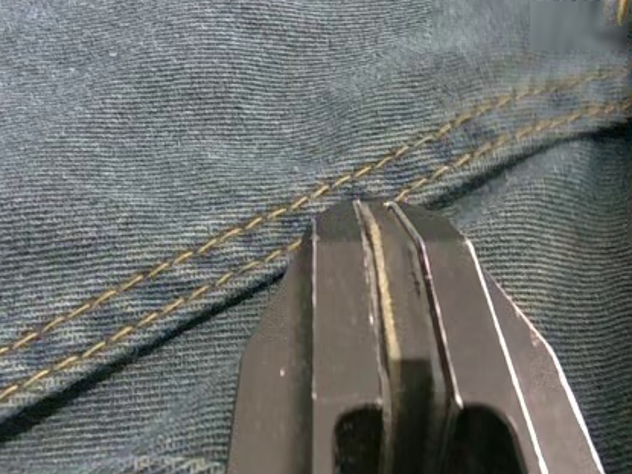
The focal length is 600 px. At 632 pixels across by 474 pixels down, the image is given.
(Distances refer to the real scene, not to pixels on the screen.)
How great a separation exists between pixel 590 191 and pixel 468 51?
0.038m

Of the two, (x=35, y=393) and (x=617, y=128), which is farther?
(x=617, y=128)

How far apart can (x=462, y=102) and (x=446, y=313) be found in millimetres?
57

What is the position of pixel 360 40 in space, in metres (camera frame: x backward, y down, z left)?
(-0.119, -0.040, -0.009)

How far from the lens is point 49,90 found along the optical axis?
10.9cm

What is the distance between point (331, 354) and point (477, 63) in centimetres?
7.8

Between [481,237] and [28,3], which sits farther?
[28,3]

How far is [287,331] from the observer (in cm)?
6.4

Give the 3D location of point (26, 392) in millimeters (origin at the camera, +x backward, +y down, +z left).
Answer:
(-83, 22, 40)

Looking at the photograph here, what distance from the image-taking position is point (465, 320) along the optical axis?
0.205 ft

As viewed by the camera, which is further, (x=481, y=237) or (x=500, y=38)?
(x=500, y=38)

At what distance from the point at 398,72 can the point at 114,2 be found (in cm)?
6.0

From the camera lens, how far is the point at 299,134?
0.108 m

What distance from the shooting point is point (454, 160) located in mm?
101

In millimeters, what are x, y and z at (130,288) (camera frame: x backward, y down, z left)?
(-90, 8, 28)

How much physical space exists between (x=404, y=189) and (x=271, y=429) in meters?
0.054

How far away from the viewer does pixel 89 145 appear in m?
0.103

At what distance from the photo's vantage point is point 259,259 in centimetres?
9.3

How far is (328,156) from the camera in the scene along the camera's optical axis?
0.104 m

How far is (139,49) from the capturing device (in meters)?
0.113

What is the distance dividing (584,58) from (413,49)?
0.113 feet
